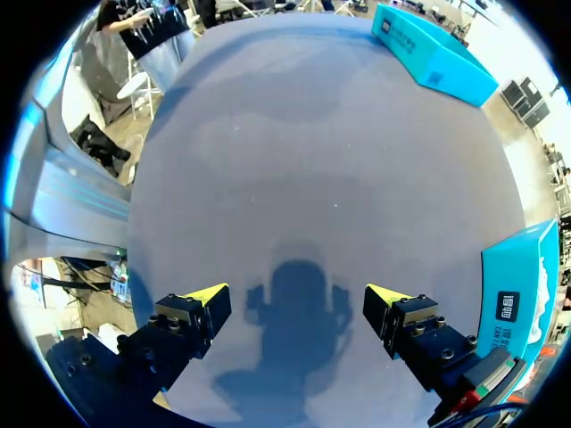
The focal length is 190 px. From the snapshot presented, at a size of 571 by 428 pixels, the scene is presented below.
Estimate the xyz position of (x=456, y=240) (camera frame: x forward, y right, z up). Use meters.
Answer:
(0.227, 0.262, -0.035)

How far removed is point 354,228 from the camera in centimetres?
23.5

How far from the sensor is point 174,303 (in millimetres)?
65

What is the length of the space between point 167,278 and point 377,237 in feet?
1.01

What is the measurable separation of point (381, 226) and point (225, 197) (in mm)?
217

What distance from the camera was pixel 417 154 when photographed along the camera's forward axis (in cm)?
25.9

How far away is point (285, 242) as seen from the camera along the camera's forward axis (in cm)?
23.3

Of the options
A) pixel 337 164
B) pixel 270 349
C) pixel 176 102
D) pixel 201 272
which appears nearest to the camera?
pixel 270 349

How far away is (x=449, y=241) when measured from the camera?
8.96 inches

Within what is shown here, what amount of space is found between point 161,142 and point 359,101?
389 millimetres

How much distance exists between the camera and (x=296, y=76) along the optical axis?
0.984 ft

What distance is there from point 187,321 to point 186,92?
1.537 ft

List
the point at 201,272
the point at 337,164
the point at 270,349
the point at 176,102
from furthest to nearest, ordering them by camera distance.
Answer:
the point at 176,102 > the point at 337,164 > the point at 201,272 > the point at 270,349

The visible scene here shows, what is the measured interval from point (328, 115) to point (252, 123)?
12.6cm

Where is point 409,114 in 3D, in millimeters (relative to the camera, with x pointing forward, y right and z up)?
(279, 217, 205)

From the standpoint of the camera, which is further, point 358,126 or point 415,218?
point 358,126

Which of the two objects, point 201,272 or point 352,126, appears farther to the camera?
point 352,126

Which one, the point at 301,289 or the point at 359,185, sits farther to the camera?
the point at 359,185

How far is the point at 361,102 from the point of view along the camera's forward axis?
0.28 metres

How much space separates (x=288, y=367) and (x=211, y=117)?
0.42 metres

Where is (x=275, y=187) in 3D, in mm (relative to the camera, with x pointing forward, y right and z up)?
(248, -30, 42)

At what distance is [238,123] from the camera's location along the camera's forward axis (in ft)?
0.90

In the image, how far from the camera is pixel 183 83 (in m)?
0.31
